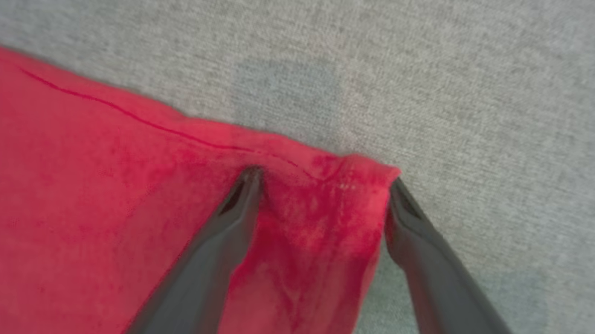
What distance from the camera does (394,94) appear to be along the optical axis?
89 millimetres

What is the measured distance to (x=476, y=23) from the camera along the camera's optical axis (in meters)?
0.082

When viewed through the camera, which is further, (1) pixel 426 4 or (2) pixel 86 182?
(2) pixel 86 182

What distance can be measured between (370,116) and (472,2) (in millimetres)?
44

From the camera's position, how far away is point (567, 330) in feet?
0.322

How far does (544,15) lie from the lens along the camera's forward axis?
80 mm

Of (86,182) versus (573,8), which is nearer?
(573,8)

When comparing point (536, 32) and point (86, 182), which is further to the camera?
point (86, 182)

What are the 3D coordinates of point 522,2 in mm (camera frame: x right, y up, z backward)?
(65, 48, -80)

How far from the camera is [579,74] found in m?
0.082

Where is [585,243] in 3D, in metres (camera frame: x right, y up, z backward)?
(0.094, -0.025, -0.093)

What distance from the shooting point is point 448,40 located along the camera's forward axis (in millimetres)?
84

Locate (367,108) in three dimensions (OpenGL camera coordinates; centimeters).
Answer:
(2.1, 1.8, -9.0)

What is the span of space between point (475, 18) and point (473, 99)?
24mm

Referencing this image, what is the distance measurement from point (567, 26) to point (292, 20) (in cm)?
8.1

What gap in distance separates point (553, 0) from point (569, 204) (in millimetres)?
63

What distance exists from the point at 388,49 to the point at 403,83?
1.1 cm

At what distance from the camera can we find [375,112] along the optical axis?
0.090 meters

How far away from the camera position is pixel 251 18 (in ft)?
0.282

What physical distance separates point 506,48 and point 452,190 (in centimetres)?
4.6

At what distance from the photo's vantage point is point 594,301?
3.80 inches
